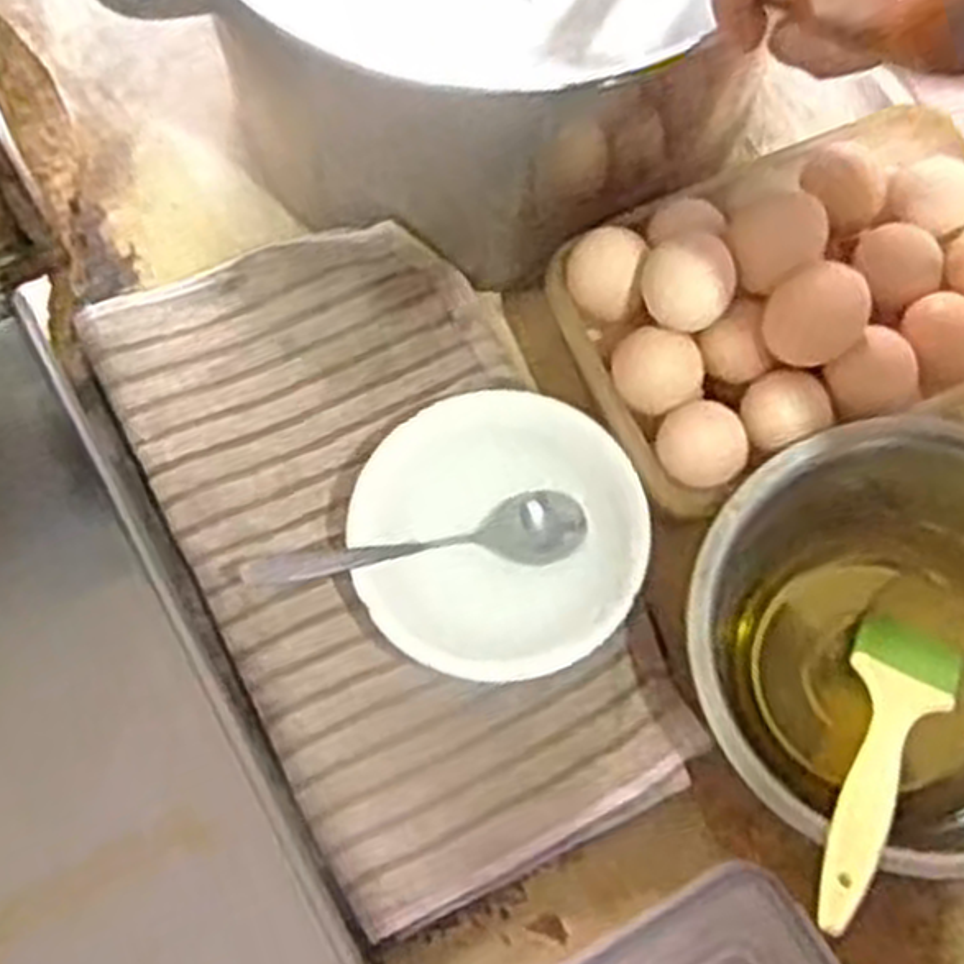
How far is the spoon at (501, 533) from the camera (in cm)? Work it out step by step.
Edges: (246, 562), (586, 531)
Real size across the line of sight ≈ 16.0 cm
Size in the image = √((586 - 246)² + (562 - 531)²) = 341 px
Focal length ≈ 1310 px
Distance from the camera = focal length · real size / size in the image = 1310 · 16.0 / 341 = 61.5 cm
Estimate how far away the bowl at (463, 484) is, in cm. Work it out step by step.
Edges: (345, 537), (652, 537)
Real size across the line of sight ≈ 14.7 cm
Size in the image = 652 - 345 = 307 px
Distance from the camera = focal length · real size / size in the image = 1310 · 14.7 / 307 = 62.7 cm
